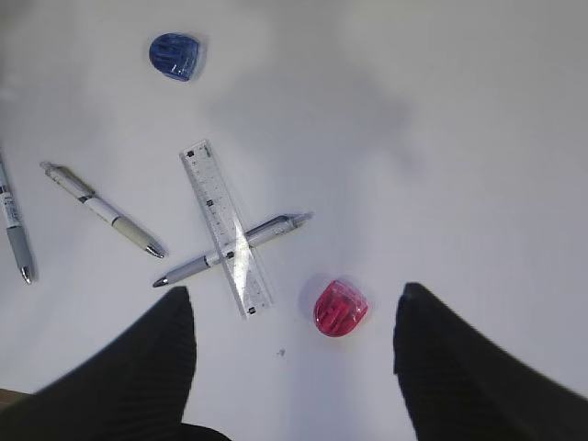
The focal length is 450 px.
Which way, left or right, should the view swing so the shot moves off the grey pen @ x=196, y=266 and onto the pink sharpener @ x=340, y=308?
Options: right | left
right
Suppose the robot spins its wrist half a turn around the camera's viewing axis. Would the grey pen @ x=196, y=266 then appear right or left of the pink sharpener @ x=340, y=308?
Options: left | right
right
